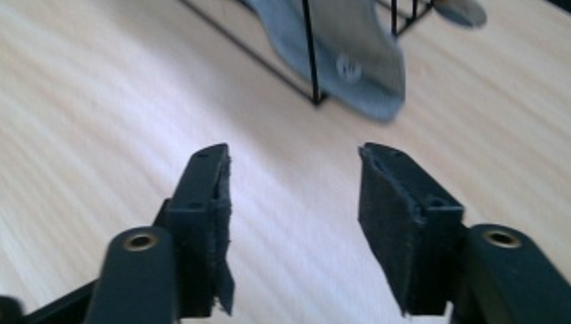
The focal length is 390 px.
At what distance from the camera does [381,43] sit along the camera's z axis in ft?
0.747

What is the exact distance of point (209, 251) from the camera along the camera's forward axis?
0.071m

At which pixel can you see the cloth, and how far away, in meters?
(331, 15), 0.234 meters

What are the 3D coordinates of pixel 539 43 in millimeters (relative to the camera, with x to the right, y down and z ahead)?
(214, -100, 334)

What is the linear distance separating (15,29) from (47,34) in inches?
0.78

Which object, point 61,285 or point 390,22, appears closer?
point 61,285

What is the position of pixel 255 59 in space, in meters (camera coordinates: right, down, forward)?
(-0.020, -0.068, 0.254)

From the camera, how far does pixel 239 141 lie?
0.715ft

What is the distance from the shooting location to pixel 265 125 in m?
0.228

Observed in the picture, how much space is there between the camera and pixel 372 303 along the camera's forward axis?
18.5 centimetres

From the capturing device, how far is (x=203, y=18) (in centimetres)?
26.7

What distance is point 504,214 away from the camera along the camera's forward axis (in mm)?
234

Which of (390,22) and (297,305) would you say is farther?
(390,22)

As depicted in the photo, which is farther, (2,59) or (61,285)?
(2,59)

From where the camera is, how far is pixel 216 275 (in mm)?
74

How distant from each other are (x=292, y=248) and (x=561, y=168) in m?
0.195

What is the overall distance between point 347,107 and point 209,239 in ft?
0.634

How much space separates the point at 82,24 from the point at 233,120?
0.124 meters
